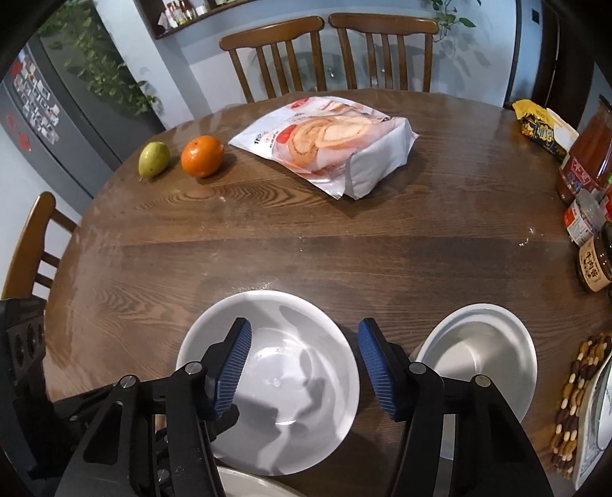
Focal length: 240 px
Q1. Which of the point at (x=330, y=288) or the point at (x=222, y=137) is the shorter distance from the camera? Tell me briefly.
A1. That would be the point at (x=330, y=288).

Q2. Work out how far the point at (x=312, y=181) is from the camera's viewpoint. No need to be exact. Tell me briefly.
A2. It's roughly 21 cm from the lens.

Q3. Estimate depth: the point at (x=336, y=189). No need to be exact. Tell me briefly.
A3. Roughly 20 cm.

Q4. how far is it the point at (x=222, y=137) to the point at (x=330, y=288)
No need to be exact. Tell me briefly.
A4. 32 cm

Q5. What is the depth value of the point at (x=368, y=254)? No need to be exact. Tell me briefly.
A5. It's about 20 cm away.

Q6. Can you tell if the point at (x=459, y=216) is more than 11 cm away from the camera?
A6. Yes

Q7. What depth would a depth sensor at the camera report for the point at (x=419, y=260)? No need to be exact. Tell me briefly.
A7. The depth is 18 cm.

